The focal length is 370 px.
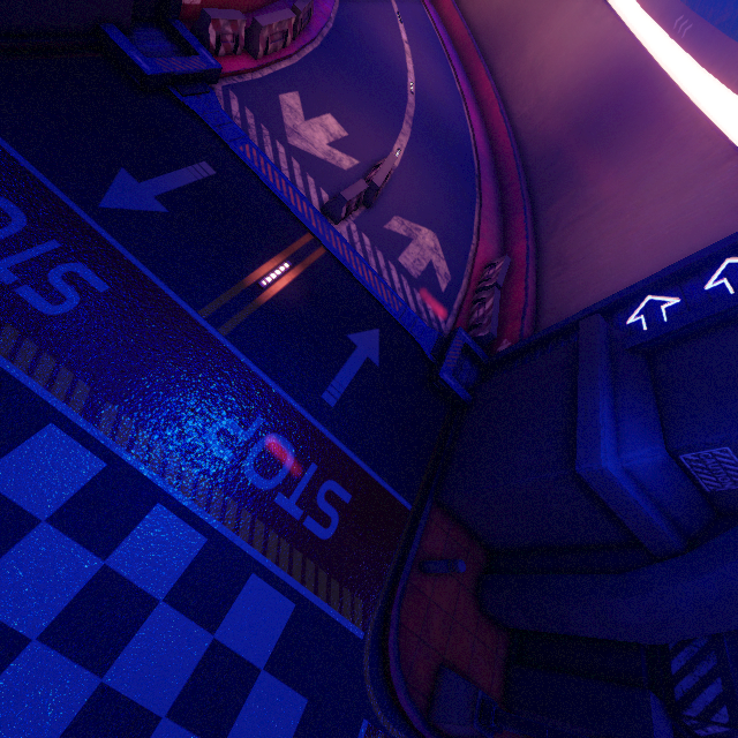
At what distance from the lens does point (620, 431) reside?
6090 mm

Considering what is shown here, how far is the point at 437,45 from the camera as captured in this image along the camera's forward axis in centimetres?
2580

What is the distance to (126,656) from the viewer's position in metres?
4.64

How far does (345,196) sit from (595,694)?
12006 mm

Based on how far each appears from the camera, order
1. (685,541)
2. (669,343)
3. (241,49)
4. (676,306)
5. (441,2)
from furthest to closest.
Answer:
(441,2), (241,49), (676,306), (669,343), (685,541)

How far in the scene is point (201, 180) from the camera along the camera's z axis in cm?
840

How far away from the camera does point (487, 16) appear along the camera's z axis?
87.1 feet

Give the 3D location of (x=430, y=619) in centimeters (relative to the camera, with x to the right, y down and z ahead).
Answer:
(121, 490, 721)

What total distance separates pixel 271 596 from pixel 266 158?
33.6ft

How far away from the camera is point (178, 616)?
16.7ft

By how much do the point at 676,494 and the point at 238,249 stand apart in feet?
30.9

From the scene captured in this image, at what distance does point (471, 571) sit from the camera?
8312 mm

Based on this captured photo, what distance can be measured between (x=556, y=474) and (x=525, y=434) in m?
1.43

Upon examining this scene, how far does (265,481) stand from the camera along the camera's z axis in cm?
656

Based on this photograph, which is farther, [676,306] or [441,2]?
[441,2]

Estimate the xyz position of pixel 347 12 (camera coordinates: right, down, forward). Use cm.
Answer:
(-104, -1745, 1805)

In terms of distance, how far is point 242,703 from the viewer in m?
5.14

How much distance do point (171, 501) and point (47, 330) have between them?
3.15 m

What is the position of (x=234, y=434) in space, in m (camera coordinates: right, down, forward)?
(-2.39, 1.16, 6.56)

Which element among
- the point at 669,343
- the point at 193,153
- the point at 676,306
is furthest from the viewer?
the point at 193,153

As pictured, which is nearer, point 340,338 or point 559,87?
point 340,338

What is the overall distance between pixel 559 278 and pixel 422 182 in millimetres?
6778

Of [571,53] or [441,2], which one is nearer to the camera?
[571,53]
